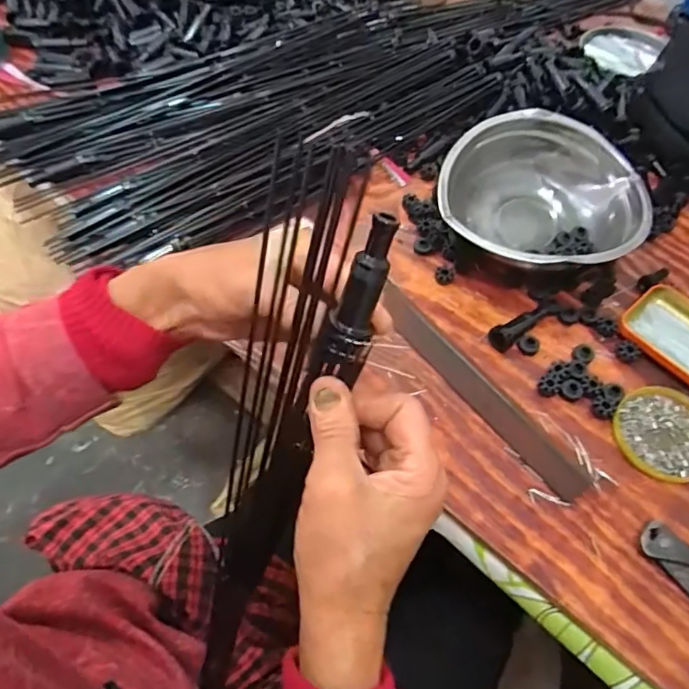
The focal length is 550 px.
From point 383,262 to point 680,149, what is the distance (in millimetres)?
593

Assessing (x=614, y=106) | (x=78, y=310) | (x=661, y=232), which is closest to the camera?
(x=78, y=310)

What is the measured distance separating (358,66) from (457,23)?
24.3 cm

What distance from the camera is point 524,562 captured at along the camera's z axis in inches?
16.10

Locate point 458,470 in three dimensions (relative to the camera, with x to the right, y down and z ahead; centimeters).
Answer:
(9.5, 10.4, 45.0)

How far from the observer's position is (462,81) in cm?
69.5

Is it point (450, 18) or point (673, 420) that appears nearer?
point (673, 420)

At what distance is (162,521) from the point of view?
0.560 meters

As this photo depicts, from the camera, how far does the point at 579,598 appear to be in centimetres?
39.5

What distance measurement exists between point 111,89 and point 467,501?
2.064ft

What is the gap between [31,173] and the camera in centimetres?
63.6

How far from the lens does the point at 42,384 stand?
1.126ft

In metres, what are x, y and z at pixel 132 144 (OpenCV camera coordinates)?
(-0.250, -0.237, 0.655)

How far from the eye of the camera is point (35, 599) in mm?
483

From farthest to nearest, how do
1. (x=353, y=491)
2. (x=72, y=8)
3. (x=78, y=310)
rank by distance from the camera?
(x=72, y=8)
(x=78, y=310)
(x=353, y=491)

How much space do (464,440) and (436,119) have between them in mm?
412

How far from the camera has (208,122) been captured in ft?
2.212

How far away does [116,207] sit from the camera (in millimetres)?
580

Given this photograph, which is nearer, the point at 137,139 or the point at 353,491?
the point at 353,491

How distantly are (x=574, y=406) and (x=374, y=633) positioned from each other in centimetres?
31.5

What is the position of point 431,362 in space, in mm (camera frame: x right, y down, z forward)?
(82, 17, 507)

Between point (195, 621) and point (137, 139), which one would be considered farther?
point (137, 139)

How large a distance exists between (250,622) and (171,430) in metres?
0.831
